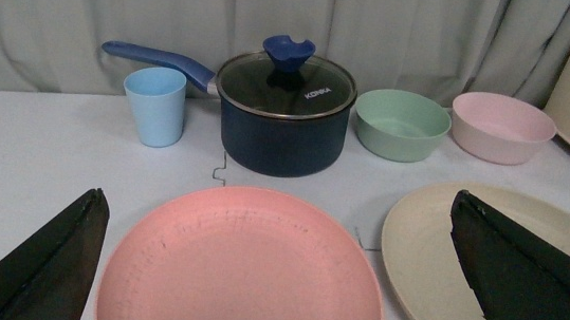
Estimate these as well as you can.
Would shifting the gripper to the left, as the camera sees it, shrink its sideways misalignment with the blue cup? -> yes
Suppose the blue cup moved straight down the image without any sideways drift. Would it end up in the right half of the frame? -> no
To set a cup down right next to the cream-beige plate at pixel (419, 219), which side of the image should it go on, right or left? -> right
